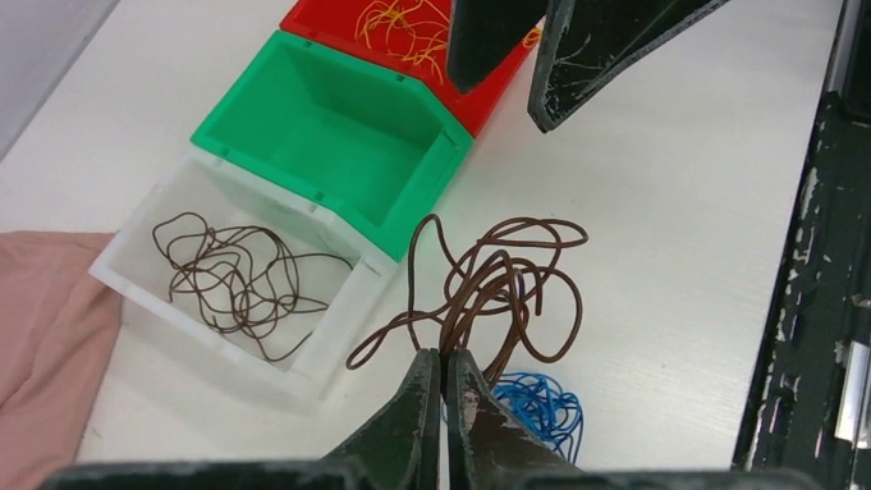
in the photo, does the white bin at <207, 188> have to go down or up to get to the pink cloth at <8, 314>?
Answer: Down.
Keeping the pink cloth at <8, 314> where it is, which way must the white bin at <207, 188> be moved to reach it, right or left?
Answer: Left.
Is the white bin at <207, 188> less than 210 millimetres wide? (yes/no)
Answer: Yes.
